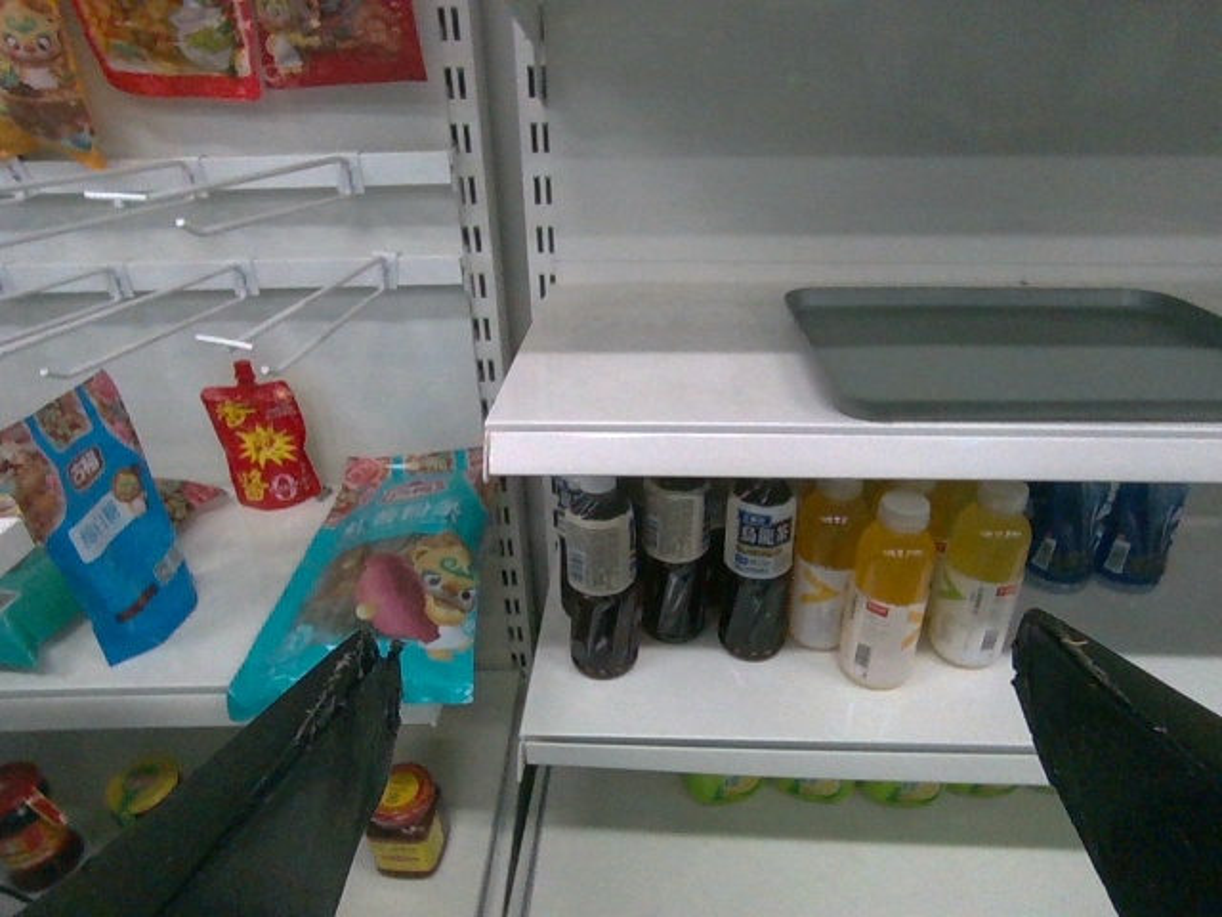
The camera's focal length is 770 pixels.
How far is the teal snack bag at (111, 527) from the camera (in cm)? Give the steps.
Real span ≈ 22.2 cm
Edges: (42, 408), (172, 631)
Span in the image = sqrt((172 - 42)^2 + (631 - 408)^2) = 258 px
Depth = focal length * real span / span in the image = 770 * 22.2 / 258 = 66.3 cm
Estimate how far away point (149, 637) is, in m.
0.670
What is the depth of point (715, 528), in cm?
70.7
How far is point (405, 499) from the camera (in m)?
0.807
